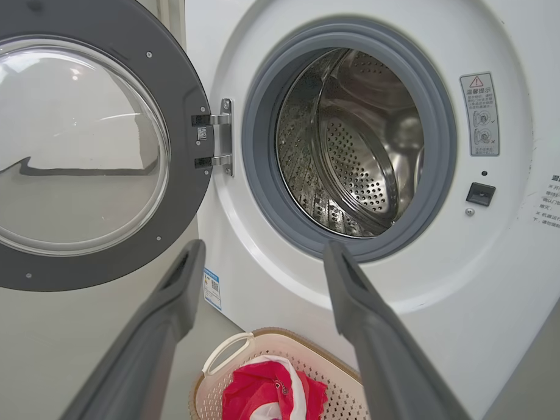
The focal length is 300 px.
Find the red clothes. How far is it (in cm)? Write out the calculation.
Location: (270, 392)
Endpoints: (226, 387), (326, 387)
Span in the image = 326 - 226 = 100 px
Physical span ≈ 18.1 cm
Distance from the camera = focal length × physical span / span in the image = 300 × 18.1 / 100 = 54.3 cm
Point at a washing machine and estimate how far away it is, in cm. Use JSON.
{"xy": [535, 133], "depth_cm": 26.0}
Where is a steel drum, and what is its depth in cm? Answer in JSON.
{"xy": [352, 146], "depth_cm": 80.3}
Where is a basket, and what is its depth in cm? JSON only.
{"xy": [242, 353], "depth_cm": 56.2}
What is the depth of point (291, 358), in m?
0.58
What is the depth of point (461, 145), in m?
0.32
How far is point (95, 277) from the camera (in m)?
0.53
